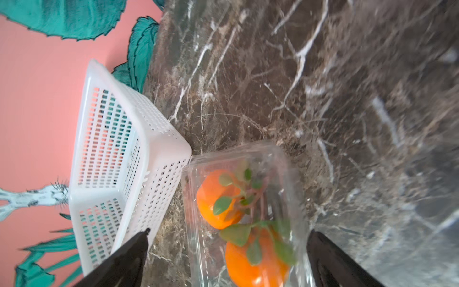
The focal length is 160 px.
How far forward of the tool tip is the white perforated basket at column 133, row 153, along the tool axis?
Approx. 29.4 centimetres
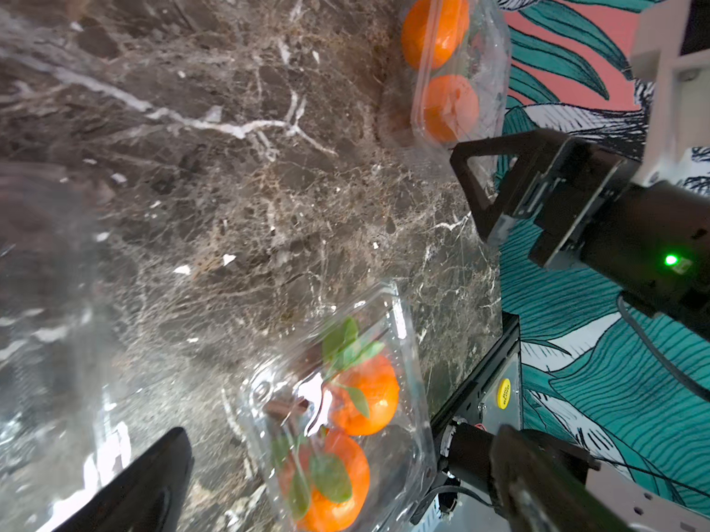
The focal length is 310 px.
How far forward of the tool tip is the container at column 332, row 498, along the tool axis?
Approx. 4.5 centimetres
